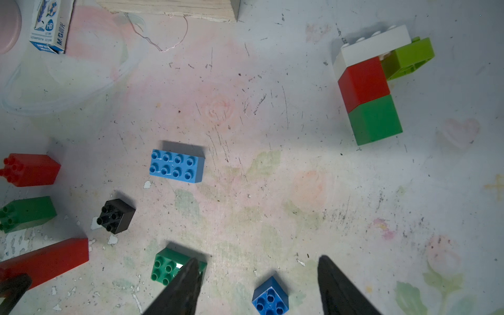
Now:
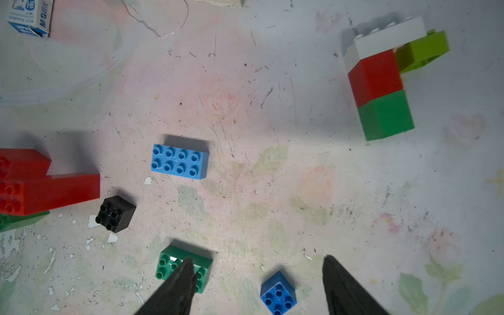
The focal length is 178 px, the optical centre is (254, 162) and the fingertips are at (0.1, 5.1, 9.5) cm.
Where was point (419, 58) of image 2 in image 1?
[405, 64]
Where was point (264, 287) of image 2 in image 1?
[257, 292]
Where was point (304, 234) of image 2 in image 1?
[297, 239]
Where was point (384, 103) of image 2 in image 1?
[372, 107]
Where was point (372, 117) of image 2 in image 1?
[361, 122]
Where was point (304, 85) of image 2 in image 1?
[295, 92]
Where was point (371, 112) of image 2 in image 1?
[360, 116]
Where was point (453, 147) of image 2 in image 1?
[447, 151]
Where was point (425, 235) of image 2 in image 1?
[421, 242]
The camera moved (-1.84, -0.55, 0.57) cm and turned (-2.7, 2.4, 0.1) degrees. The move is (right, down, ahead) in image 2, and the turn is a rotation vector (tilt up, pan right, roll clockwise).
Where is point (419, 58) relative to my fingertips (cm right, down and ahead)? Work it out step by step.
Match in image 1: (405, 64)
Lens distortion: small
Without the rotation = (405, 64) rotated by (2.7, -2.4, -0.1) degrees = (396, 56)
Parallax in x = 396 - 419 = -23 px
Pixels from centre = 396 - 254 = 142 px
Depth = (focal length * move right - pixels from centre * move ahead) / parallax = (178 * (-1.84) - 142 * 0.57) / (-23) = (-327.52 - 80.94) / (-23) = -408.46 / (-23) = 17.8 cm
Right of the camera ~ 16.5 cm
Down from the camera ~ -9.8 cm
Offset = (right, down, depth) - fingertips = (16.5, -9.8, 17.8) - (0.1, 5.1, 9.5) = (16.4, -14.9, 8.3) cm
Between the fingers? no
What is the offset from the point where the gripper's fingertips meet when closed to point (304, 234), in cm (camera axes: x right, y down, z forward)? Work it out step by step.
Match in image 1: (297, 239)
Lens distortion: small
Without the rotation = (297, 239) rotated by (2.7, -2.4, -0.1) degrees = (289, 229)
Parallax in x = 289 - 304 = -15 px
Pixels from centre = 289 - 254 = 35 px
Depth = (focal length * move right - pixels from centre * move ahead) / parallax = (178 * (-1.84) - 35 * 0.57) / (-15) = (-327.52 - 19.95) / (-15) = -347.47 / (-15) = 23.2 cm
Right of the camera ~ 6.6 cm
Down from the camera ~ 8.8 cm
Offset = (right, down, depth) - fingertips = (6.6, 8.8, 23.2) - (0.1, 5.1, 9.5) = (6.5, 3.7, 13.7) cm
Between the fingers? no
